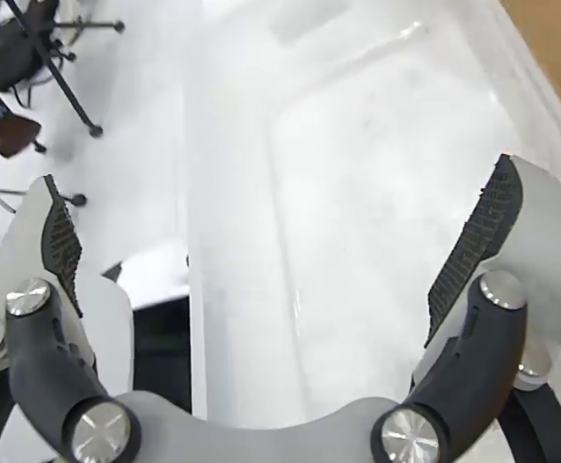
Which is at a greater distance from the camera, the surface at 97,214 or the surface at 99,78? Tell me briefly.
The surface at 99,78 sits farther back.
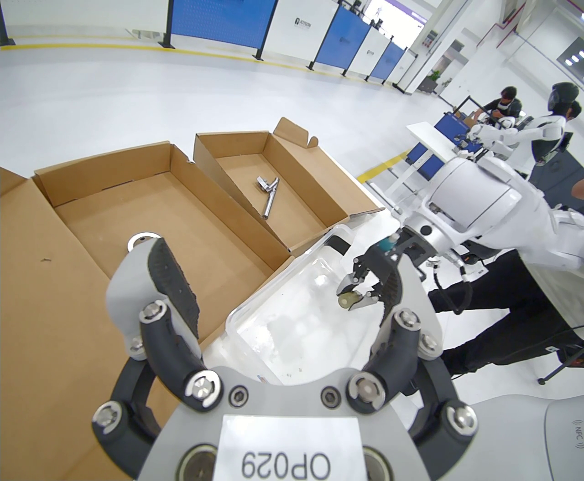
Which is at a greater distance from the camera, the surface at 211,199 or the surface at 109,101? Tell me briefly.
The surface at 109,101 sits farther back.
